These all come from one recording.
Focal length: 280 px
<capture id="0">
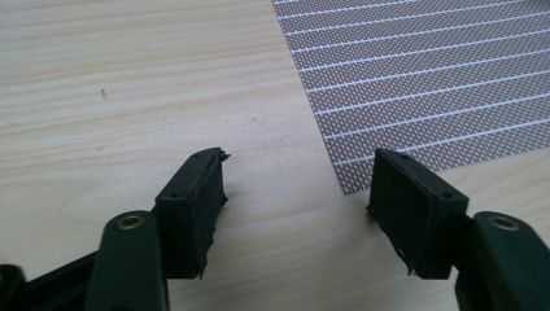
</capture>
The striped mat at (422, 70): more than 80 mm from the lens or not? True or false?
True.

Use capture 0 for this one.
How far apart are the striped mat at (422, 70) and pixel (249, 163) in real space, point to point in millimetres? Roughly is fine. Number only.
98

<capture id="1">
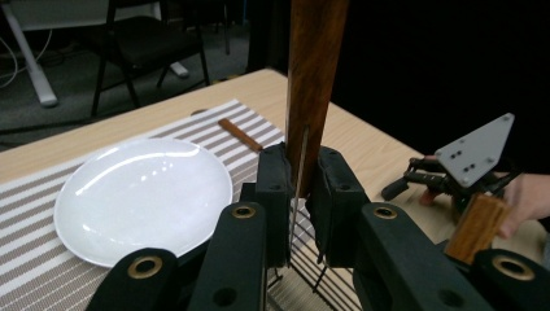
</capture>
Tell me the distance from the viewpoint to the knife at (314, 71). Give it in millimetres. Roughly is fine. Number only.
71

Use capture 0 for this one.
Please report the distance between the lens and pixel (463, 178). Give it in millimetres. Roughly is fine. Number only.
114

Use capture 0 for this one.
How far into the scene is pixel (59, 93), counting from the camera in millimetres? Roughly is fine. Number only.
128

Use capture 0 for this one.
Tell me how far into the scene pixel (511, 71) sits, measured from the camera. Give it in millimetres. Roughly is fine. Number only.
140

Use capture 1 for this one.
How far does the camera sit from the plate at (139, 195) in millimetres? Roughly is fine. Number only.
356

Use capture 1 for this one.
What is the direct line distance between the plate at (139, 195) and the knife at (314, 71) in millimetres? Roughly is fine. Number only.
346

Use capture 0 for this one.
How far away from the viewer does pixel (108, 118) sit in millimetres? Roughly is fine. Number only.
123

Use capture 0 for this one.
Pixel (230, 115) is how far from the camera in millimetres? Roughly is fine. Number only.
125

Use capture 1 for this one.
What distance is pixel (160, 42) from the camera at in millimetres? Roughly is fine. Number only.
1211

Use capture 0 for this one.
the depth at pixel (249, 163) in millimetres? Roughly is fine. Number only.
115

